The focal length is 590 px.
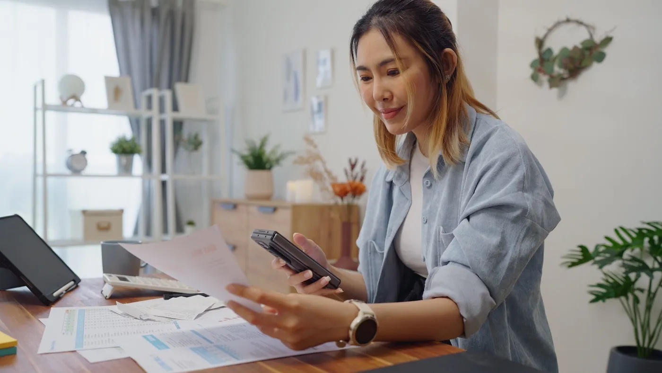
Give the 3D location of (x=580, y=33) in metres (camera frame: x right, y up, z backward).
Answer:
(1.12, 0.68, -2.65)

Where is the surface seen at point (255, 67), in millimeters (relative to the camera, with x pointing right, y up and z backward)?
(-591, 925, -4613)

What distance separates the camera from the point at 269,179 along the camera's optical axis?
3.93 m

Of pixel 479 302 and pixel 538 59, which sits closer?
pixel 479 302

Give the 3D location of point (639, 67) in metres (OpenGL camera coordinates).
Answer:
(1.26, 0.49, -2.43)

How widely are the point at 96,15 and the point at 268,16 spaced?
127 cm

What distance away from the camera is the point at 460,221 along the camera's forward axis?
1192mm

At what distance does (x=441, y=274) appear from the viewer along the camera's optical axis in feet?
3.55

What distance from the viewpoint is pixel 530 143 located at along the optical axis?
2.88 metres

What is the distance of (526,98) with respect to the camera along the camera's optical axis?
2896 mm

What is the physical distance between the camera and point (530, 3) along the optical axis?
9.45 ft

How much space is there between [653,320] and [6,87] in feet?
13.3

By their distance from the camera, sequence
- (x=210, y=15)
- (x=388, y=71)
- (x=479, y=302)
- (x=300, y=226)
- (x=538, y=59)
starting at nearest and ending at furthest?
(x=479, y=302)
(x=388, y=71)
(x=538, y=59)
(x=300, y=226)
(x=210, y=15)

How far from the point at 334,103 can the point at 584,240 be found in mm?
1730

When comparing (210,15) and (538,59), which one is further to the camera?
(210,15)

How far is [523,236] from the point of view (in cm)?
111

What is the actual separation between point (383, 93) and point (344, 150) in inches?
91.4

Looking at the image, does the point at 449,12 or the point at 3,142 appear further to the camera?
the point at 3,142

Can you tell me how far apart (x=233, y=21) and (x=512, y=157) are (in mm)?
4159

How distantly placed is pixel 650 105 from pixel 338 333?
2.04 meters

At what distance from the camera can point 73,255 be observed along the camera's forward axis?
4.30 meters

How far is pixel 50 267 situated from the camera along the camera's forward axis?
56.9 inches

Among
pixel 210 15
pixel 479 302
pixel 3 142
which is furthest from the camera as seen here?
pixel 210 15
